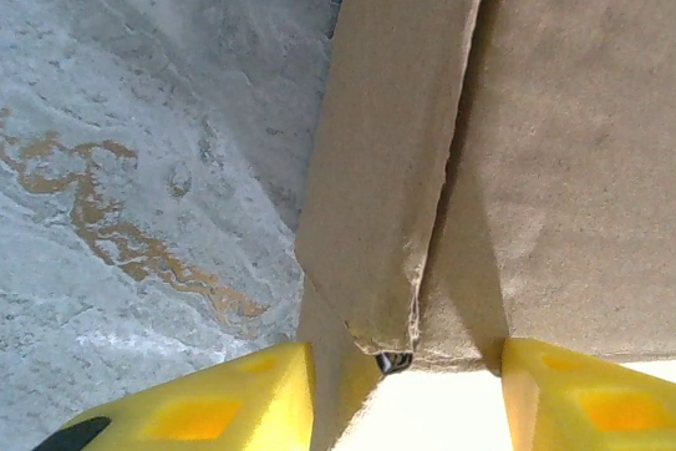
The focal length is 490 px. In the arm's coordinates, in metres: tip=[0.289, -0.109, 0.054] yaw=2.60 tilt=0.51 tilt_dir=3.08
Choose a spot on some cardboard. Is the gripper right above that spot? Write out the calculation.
Cardboard: pixel (550, 160)
Where the gripper would land: (405, 366)
Error right in the image ≈ 0.027 m
Error up in the image ≈ 0.039 m
Image right, in the arm's axes = (cos(yaw), sin(yaw)) = (cos(2.60), sin(2.60)) = (-0.857, 0.516)
Image up, in the arm's axes = (-sin(yaw), cos(yaw)) = (-0.516, -0.857)
Move = error right × image right + error up × image up = 0.027 × (-0.857, 0.516) + 0.039 × (-0.516, -0.857) = (-0.043, -0.019) m
New position = tip + move = (0.289, -0.109) + (-0.043, -0.019) = (0.246, -0.128) m
Length of the move = √((-0.043)² + (-0.019)²) = 0.047 m
Lined up (within 0.02 m)? 0.047 ≥ 0.02, so no
